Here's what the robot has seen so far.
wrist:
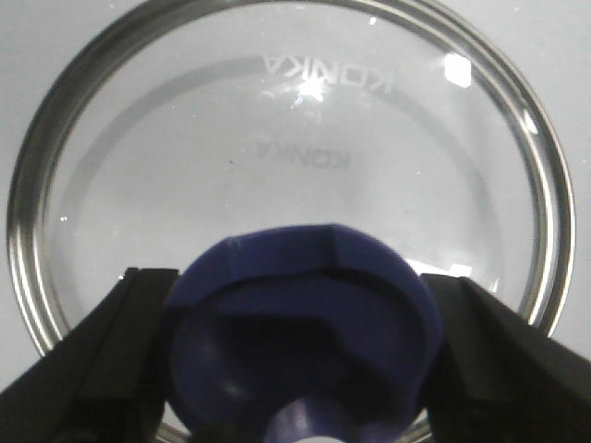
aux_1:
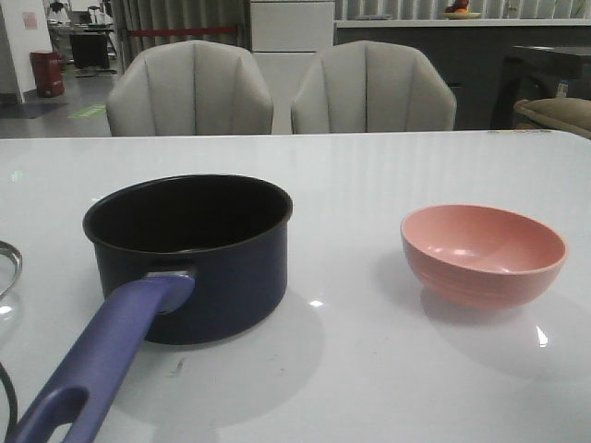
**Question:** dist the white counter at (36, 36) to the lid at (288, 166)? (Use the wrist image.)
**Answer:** 9.3 centimeters.

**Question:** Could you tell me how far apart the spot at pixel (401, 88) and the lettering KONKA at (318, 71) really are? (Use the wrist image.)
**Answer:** 2.9 centimeters.

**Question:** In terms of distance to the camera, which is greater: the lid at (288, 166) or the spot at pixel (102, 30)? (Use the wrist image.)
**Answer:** The lid at (288, 166).

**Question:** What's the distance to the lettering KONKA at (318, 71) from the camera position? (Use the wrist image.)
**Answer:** 15.6 centimeters.

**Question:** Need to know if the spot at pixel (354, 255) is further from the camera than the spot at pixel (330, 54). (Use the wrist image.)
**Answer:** No.

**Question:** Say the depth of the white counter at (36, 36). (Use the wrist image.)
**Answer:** 15.1 centimeters.

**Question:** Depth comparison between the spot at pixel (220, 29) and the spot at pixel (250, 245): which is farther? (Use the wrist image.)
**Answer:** The spot at pixel (220, 29).

